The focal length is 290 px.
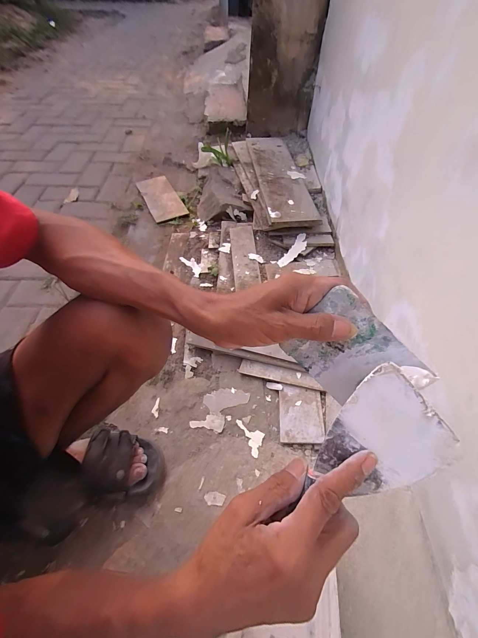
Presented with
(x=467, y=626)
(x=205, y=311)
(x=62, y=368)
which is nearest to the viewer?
(x=205, y=311)

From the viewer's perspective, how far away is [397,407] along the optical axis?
0.217 meters

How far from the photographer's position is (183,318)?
260mm

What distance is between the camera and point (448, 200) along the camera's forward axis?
43.0 cm

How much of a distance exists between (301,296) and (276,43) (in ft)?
4.475

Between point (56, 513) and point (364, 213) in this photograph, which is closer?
point (56, 513)

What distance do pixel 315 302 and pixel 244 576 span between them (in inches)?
7.74

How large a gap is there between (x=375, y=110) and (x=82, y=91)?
7.972 ft

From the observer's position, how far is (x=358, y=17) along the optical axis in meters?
0.873

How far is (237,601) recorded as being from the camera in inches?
7.38

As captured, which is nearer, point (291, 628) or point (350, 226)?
point (291, 628)

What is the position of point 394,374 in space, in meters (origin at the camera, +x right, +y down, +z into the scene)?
(0.113, 0.040, 0.212)

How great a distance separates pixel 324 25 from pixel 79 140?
4.274ft

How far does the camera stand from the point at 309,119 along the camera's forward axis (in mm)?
1256

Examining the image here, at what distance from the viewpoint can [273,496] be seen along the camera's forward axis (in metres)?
0.217

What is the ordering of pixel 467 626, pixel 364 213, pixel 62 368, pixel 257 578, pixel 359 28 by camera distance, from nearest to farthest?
pixel 257 578
pixel 62 368
pixel 467 626
pixel 364 213
pixel 359 28

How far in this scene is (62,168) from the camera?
1.351m

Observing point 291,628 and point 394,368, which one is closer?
point 394,368

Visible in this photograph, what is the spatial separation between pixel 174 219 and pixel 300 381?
2.579ft

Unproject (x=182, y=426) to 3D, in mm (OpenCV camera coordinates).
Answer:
(-121, 229, 626)

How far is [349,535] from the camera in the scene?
0.689 ft

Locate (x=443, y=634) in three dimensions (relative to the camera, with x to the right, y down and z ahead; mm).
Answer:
(283, 435, 404)

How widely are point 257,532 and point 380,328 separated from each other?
0.566 feet
